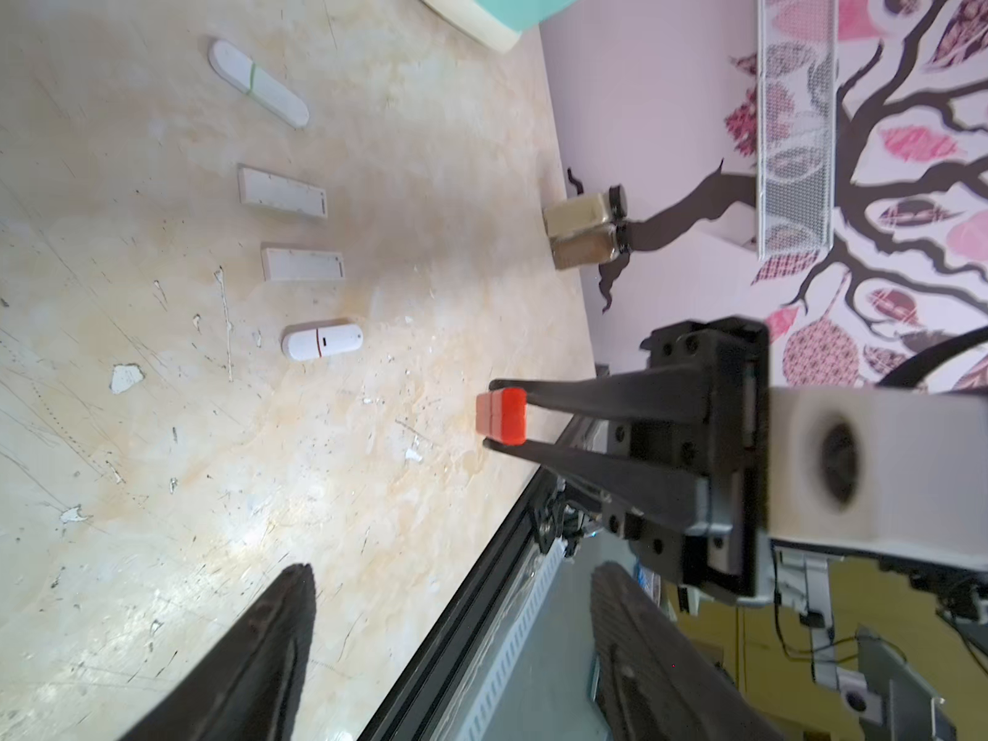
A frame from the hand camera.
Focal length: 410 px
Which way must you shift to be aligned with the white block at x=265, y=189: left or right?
Should be left.
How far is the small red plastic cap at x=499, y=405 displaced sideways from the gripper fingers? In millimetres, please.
Roughly 19mm right.
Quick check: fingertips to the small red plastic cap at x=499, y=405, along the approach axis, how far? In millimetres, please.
66mm in the pointing direction.
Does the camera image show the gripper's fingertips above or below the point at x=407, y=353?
In the camera image, the gripper's fingertips are below the point at x=407, y=353.
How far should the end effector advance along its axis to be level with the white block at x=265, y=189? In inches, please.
I'd say 7.7in.
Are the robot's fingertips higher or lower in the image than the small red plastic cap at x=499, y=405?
In the image, the robot's fingertips appear lower than the small red plastic cap at x=499, y=405.
